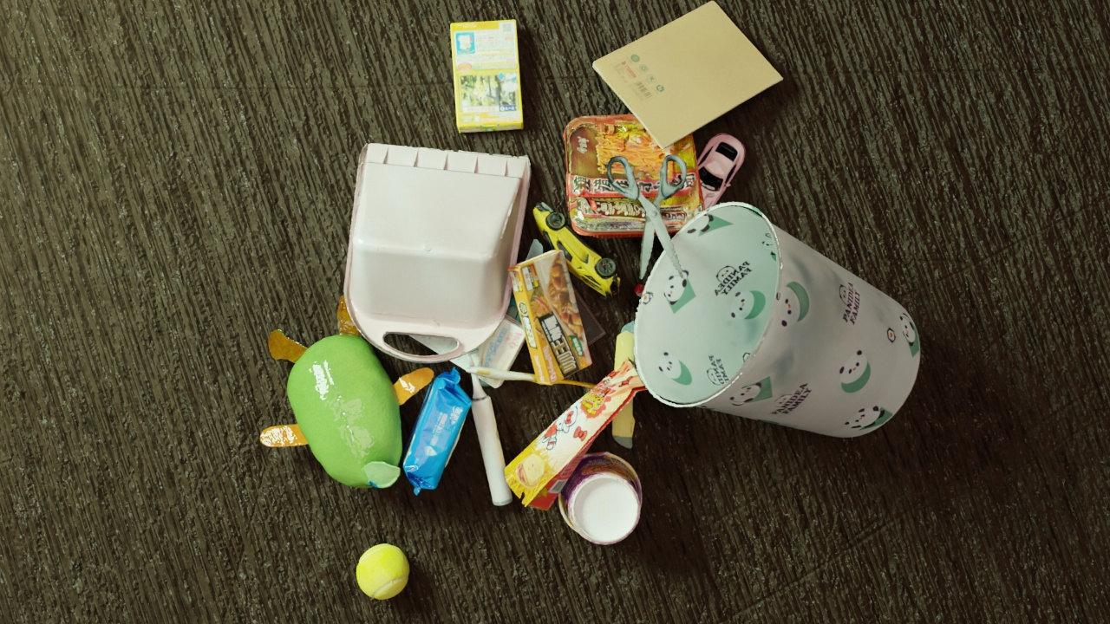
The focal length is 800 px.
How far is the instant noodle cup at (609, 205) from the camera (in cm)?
99.6
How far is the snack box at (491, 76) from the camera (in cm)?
104.4
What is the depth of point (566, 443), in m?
0.93
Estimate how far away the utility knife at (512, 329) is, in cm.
101.7
